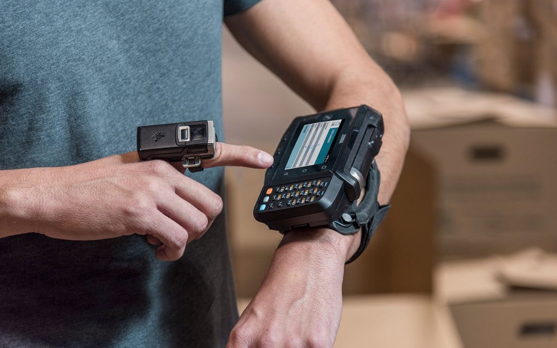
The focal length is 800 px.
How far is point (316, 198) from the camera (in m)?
0.64
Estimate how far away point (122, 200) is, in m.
0.60
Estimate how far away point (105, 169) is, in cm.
61.4
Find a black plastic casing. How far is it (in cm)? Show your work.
Position in the image: (338, 173)
Endpoints: (272, 229), (379, 113)
Apparent size = √((379 - 272)² + (229 - 113)²) = 158 px
Actual size ≈ 13.1 cm
Depth = focal length · actual size / apparent size = 800 · 13.1 / 158 = 66.3 cm
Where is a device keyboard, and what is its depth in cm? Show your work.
Position in the image: (292, 194)
Endpoints: (258, 202), (327, 185)
Apparent size = √((327 - 258)² + (202 - 185)²) = 71 px
Actual size ≈ 5.9 cm
Depth = focal length · actual size / apparent size = 800 · 5.9 / 71 = 66.5 cm
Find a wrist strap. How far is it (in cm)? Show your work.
Position in the image: (363, 213)
Endpoints: (346, 262), (376, 164)
Apparent size = √((376 - 346)² + (262 - 164)²) = 102 px
Actual size ≈ 8.9 cm
Depth = focal length · actual size / apparent size = 800 · 8.9 / 102 = 69.8 cm
